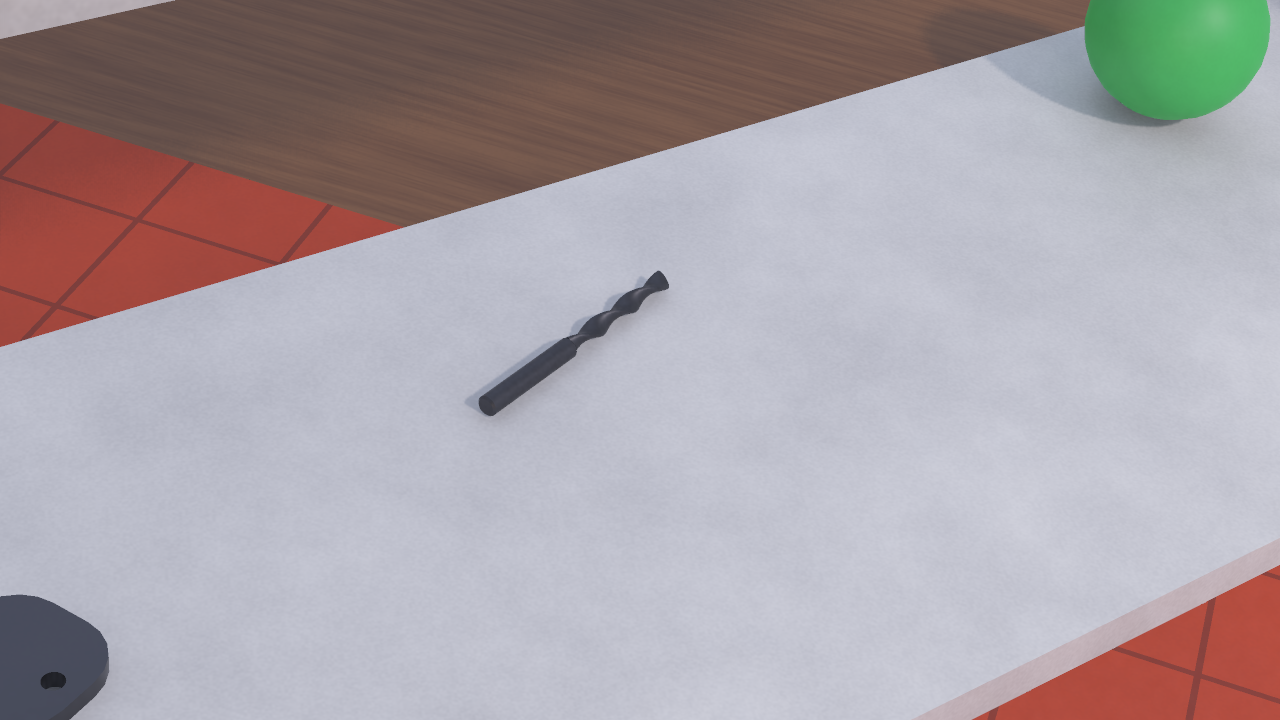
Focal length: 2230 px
Based on this photo, what's the distance between point (640, 691) and point (395, 268)? Use centimeters. Leave out the unit.
Answer: 12.1
Based on this photo, what's the distance between point (811, 657) and point (858, 688)? Use centimeters. Leave out the unit.
Answer: 1.0
Based on this photo, what's the distance between point (1067, 565) and point (1130, 446)? Use centimeters. Leave out the unit.
Answer: 4.0
Let me know the depth of point (811, 657). Use centimeters. Leave out the unit.
Answer: 38.4
